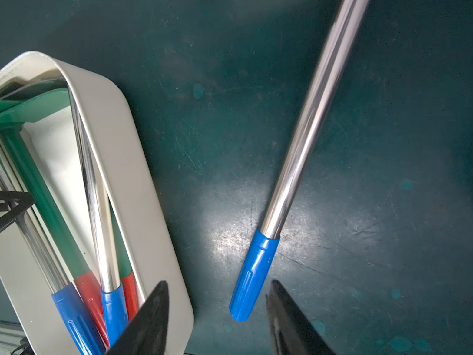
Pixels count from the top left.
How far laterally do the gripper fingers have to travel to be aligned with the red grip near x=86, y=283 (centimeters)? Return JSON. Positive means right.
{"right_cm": -19.1}
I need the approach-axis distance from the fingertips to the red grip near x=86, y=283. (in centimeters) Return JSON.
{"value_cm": 14.5}
